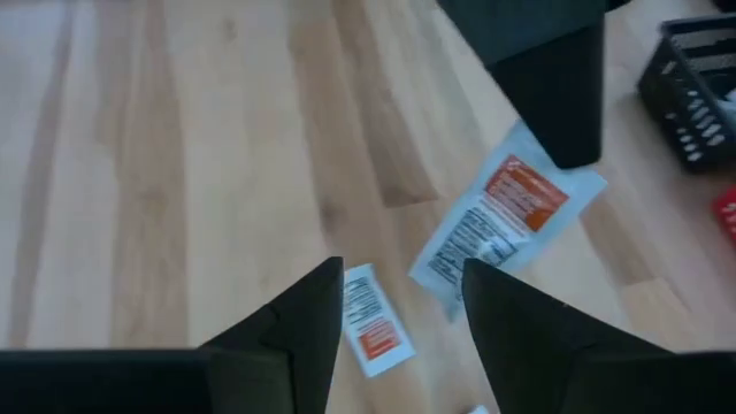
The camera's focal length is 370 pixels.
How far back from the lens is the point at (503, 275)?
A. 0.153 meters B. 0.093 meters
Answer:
B
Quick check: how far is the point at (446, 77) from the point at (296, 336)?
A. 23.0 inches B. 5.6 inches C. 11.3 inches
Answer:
C
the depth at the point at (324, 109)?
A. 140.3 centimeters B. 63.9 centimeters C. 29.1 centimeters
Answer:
C
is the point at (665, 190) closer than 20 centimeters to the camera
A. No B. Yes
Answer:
A
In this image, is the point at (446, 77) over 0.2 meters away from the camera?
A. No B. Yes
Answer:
B
